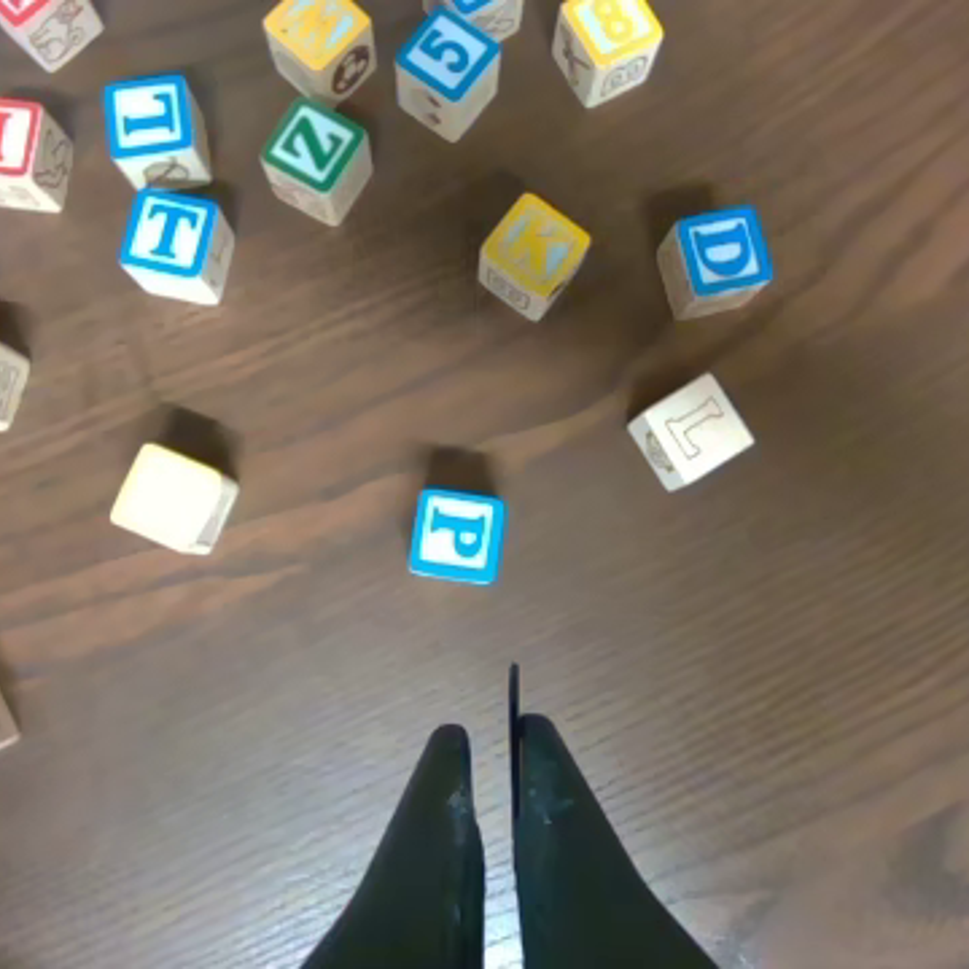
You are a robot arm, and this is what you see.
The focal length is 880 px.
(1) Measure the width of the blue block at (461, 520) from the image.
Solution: 1.2 inches
